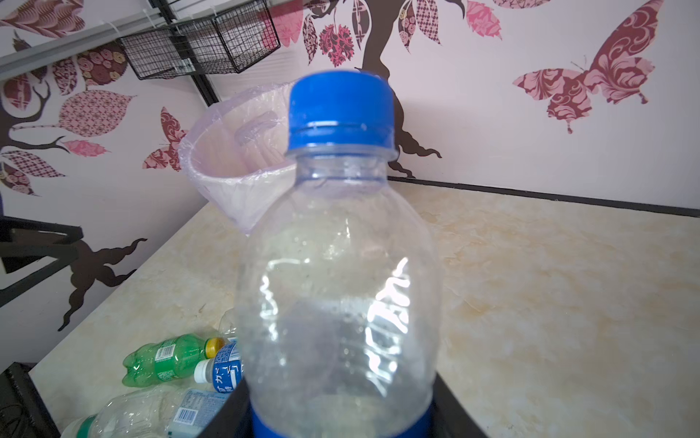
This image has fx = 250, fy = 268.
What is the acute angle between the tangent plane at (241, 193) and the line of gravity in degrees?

2°

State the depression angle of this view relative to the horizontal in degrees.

44°

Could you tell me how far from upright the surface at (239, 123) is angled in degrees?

5°

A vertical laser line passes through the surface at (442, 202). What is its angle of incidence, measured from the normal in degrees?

0°

